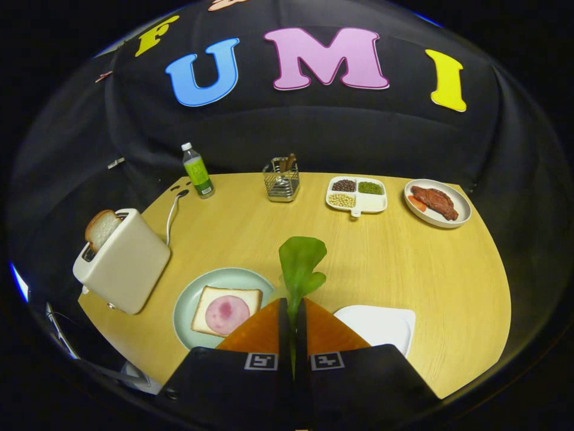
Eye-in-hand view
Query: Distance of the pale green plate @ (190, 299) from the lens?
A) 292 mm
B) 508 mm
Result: A)
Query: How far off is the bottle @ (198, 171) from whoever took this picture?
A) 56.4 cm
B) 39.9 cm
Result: A)
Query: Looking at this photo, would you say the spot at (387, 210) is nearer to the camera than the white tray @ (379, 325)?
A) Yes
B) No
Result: B)
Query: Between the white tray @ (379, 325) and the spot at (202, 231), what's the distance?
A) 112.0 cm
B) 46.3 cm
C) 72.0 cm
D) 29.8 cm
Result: B)
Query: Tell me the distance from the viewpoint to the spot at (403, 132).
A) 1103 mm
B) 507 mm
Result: B)
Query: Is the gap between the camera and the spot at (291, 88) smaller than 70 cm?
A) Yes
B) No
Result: A)
